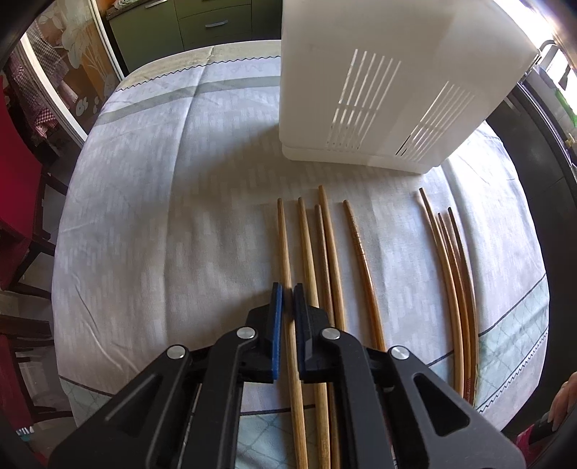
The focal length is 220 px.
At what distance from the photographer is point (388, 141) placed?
0.13 meters

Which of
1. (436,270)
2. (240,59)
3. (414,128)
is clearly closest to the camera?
(414,128)

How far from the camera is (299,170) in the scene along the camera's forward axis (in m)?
0.16

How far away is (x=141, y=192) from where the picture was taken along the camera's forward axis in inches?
5.69

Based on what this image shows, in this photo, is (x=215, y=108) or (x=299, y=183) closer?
(x=299, y=183)

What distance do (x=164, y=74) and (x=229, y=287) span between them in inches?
11.05

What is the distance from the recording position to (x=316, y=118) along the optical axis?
114mm

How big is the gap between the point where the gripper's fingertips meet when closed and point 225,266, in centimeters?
4.0

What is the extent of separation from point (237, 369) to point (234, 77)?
25.8 centimetres

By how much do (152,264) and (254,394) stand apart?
0.11 meters

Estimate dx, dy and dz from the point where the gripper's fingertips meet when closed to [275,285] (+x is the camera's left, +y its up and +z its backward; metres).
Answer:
(0.006, 0.008, 0.012)

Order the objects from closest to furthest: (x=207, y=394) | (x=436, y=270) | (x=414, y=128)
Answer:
(x=207, y=394) → (x=414, y=128) → (x=436, y=270)

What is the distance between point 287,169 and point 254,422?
17.4 cm

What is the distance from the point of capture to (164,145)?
6.27 inches

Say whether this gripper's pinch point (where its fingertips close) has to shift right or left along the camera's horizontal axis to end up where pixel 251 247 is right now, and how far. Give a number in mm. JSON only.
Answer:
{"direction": "left", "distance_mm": 22}

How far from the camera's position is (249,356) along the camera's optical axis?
0.231ft

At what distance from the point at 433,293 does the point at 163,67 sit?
15.84 inches

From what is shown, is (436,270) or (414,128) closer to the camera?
(414,128)

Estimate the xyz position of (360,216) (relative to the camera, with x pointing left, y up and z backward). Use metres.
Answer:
(-0.051, 0.014, -0.148)

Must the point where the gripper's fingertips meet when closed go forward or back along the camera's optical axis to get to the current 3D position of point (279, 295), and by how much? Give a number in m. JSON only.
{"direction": "back", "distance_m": 0.021}

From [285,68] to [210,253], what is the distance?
0.374ft

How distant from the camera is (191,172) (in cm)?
15.2

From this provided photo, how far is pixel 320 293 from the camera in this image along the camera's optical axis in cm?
12.9

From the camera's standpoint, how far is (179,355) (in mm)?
63

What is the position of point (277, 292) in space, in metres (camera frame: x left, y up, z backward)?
(0.005, -0.029, -0.112)

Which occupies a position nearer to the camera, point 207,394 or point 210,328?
point 207,394

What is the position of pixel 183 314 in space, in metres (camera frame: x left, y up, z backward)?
(0.064, -0.048, -0.121)
